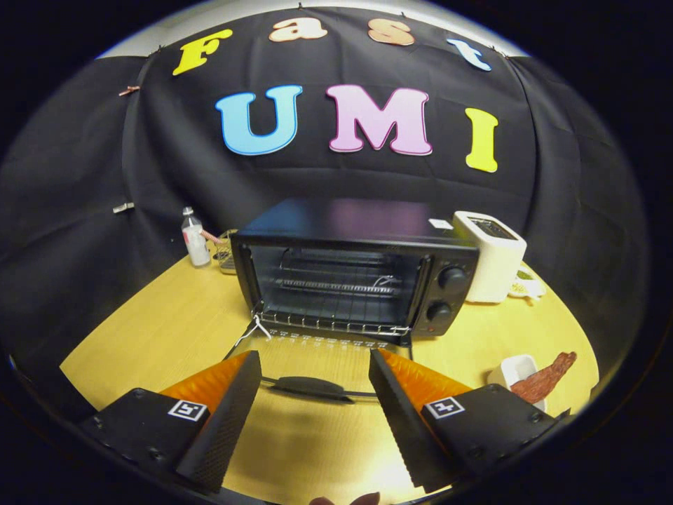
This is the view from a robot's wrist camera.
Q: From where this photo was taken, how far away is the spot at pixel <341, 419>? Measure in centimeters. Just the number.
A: 20.6
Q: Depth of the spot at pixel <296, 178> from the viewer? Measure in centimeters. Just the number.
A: 75.5
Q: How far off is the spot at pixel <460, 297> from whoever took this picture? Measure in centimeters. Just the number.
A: 28.5
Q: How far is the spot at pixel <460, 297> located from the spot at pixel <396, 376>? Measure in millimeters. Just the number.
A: 233
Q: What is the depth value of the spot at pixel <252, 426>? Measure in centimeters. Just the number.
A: 18.9
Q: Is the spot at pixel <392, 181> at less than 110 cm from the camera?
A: Yes.
